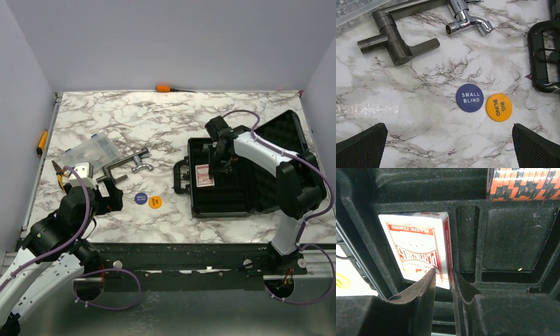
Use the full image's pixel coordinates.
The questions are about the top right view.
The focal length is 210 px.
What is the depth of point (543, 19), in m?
0.427
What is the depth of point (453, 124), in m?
0.335
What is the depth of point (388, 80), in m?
0.318
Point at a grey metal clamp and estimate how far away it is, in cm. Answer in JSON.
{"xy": [394, 42], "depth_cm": 30.4}
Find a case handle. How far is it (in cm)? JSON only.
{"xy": [547, 56], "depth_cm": 40.7}
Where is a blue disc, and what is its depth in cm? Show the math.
Pixel: (469, 98)
Edges: (469, 83), (469, 112)
Apparent span = 112 - 83 = 29 px
Actual span ~ 4.8 cm
Distance = focal length * actual span / apparent span = 210 * 4.8 / 29 = 34.8 cm
